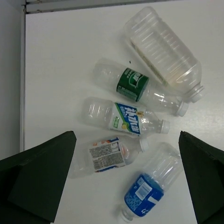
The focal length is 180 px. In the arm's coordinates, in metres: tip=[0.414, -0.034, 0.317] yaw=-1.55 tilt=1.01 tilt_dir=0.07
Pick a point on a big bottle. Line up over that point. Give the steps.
Big bottle: pixel (164, 47)
Going straight down, the gripper lands at: (140, 136)
Gap right in the image ≈ 0.055 m
Gap up in the image ≈ 0.184 m
Image right, in the arm's axes = (cos(yaw), sin(yaw)) = (cos(-1.55), sin(-1.55)) = (0.021, -1.000)
Image up, in the arm's axes = (-sin(yaw), cos(yaw)) = (1.000, 0.021)
Move = gap right × image right + gap up × image up = 0.055 × (0.021, -1.000) + 0.184 × (1.000, 0.021) = (0.185, -0.051) m
New position = tip + move = (0.414, -0.034) + (0.185, -0.051) = (0.599, -0.085) m
Length of the move = √(0.185² + (-0.051)²) = 0.192 m
Lined up already (within 0.02 m)? 0.192 ≥ 0.02, so no
